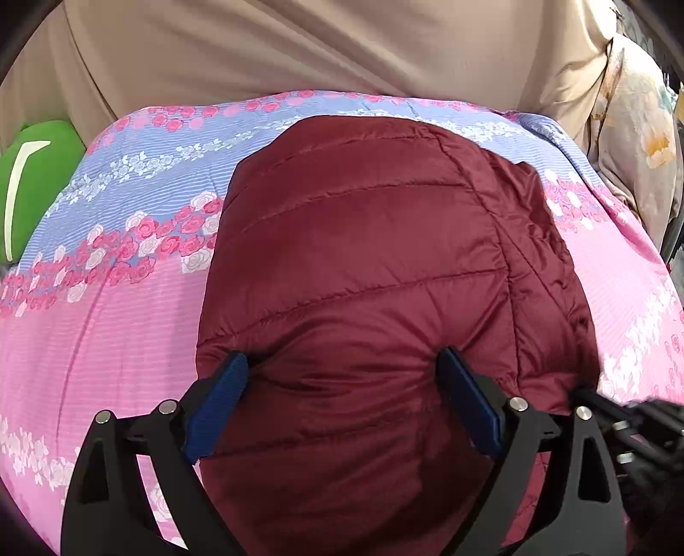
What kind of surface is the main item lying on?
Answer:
A pink and blue floral cloth
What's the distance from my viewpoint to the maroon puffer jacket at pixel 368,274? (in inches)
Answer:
4.4in.
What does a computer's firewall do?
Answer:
Filters network traffic to block unwanted connections
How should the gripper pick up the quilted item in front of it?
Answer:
Pinch a fold of the soft fabric gently and lift slowly so it doesn't snag or tear.
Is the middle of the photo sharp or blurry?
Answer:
Fairly sharp
